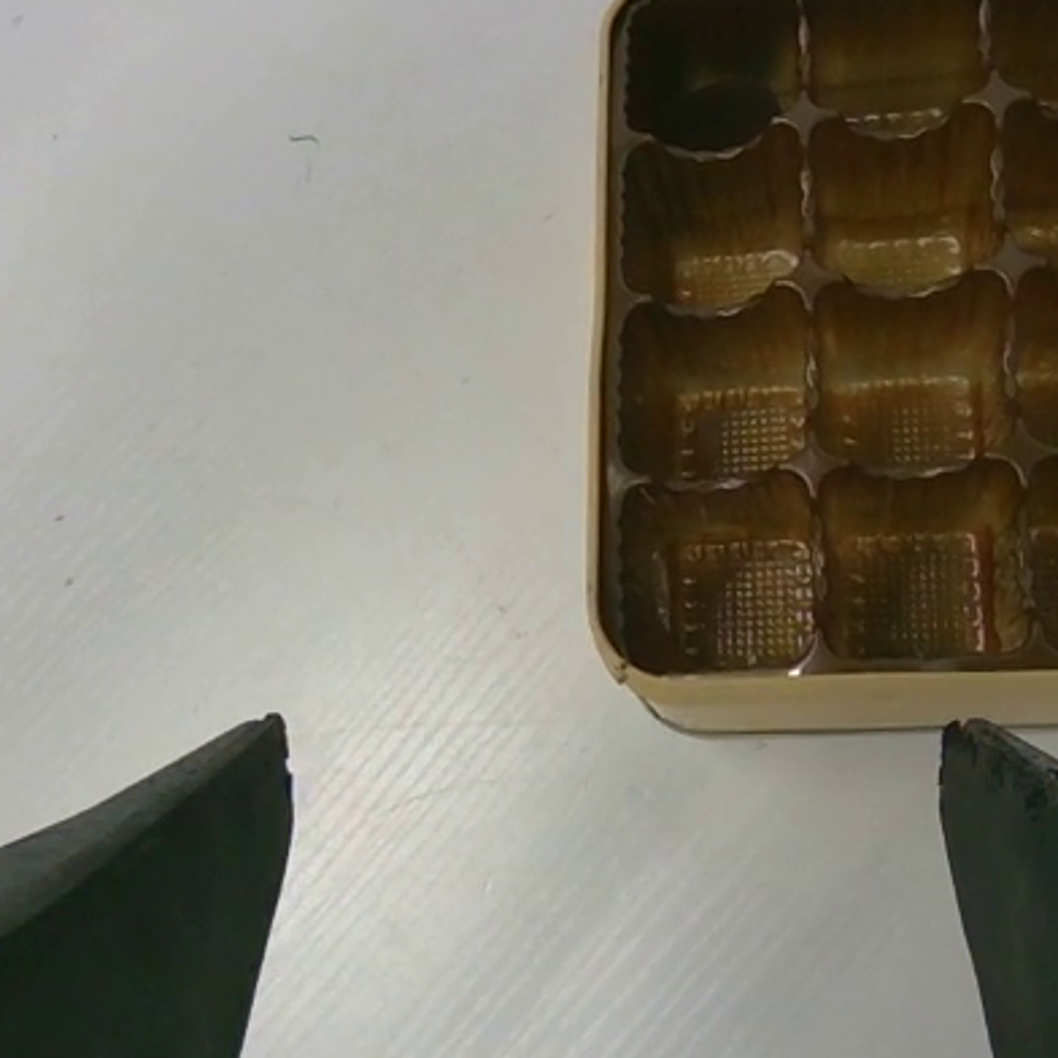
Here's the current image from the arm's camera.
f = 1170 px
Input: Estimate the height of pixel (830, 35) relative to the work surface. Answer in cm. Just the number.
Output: 4.4
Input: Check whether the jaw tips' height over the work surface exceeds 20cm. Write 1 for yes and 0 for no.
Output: 0
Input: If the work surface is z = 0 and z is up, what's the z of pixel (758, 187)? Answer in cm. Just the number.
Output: 3.7
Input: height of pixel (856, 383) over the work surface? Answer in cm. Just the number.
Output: 1.8
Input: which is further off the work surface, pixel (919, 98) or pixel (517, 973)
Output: pixel (919, 98)
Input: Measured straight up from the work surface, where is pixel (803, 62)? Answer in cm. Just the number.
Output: 4.5
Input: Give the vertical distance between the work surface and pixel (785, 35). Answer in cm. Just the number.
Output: 4.5
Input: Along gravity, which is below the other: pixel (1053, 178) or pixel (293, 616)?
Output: pixel (293, 616)
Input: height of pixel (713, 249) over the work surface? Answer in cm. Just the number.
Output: 1.8
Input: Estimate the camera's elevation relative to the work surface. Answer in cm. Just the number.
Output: 28.8
